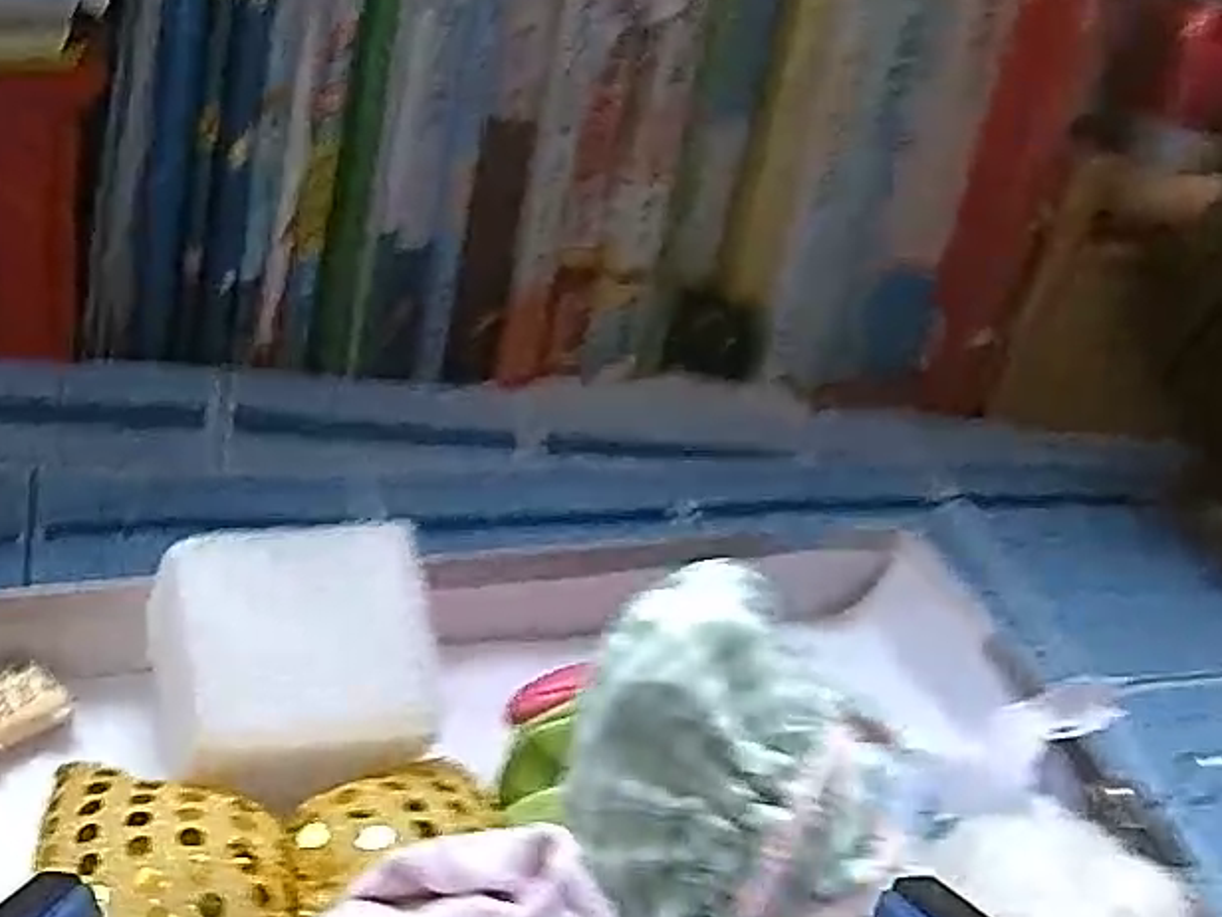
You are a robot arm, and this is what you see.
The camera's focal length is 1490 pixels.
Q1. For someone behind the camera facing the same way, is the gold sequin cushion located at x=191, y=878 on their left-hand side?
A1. yes

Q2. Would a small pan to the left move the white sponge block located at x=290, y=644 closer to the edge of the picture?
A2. no

